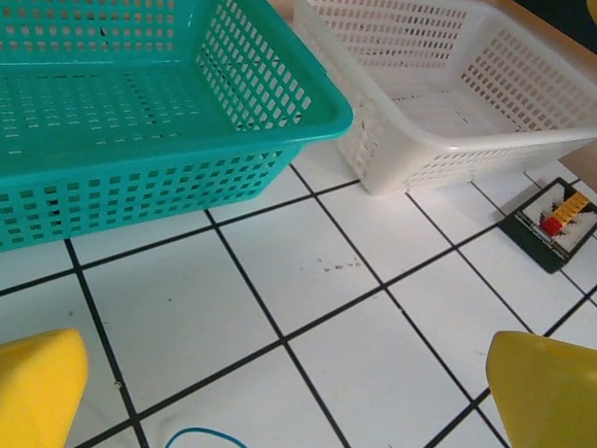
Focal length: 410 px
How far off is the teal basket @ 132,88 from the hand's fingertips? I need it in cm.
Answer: About 35.4 cm
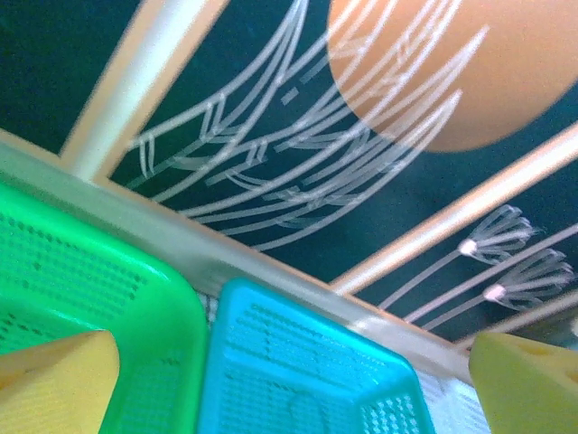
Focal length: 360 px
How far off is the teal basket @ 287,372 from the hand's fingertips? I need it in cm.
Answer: About 43.0 cm
